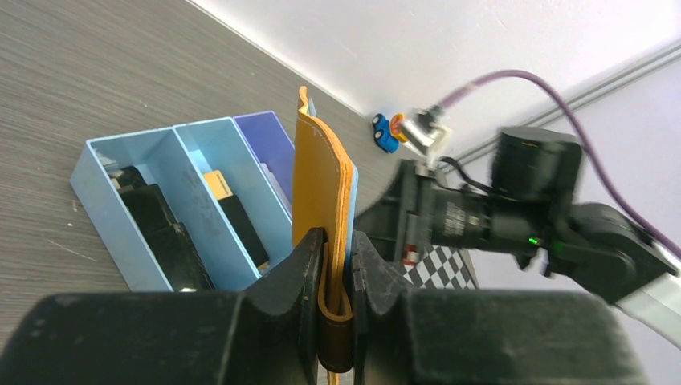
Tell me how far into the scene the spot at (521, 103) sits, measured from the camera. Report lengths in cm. 86.7 centimeters.
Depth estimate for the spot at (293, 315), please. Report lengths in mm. 61 millimeters.
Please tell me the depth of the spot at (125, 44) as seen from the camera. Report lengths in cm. 39.7 centimeters.
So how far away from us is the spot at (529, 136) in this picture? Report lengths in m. 0.286 meters.
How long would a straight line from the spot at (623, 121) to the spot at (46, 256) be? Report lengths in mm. 1050 millimeters.
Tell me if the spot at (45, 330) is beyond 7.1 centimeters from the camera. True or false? False.
